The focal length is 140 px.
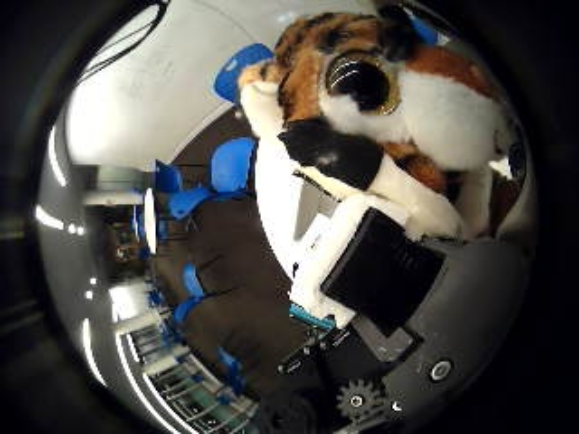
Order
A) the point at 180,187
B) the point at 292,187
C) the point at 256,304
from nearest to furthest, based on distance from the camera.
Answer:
the point at 292,187 < the point at 180,187 < the point at 256,304

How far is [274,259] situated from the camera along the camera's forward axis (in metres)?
1.449

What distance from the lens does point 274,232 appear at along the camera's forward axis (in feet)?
1.472

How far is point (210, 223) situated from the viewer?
1.915m

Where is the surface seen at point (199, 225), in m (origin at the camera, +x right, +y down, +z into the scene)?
(-1.465, 0.187, 2.063)

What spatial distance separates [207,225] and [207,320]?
7.709 feet

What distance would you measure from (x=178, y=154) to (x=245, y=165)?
121.21 inches

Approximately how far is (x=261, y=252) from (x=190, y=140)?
2.711 metres

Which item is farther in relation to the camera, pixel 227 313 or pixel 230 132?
pixel 227 313

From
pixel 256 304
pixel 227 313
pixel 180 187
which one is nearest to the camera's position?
pixel 180 187

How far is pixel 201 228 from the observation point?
2.041 m

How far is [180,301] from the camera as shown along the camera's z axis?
9.827 feet

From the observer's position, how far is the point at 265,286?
1514 mm

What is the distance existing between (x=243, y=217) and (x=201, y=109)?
1963 millimetres

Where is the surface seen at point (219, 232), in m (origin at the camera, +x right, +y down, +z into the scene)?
(-0.957, 0.263, 1.827)

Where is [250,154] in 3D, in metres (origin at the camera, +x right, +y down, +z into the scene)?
(-0.257, -0.426, 0.909)

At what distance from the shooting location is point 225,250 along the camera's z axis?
1.789m

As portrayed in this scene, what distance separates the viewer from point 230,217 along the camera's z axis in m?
1.712

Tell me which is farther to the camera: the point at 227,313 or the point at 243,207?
the point at 227,313

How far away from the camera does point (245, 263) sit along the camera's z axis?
1.630m

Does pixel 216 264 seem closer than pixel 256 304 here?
No

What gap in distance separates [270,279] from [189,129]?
2943 mm

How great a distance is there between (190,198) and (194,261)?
7.193 feet
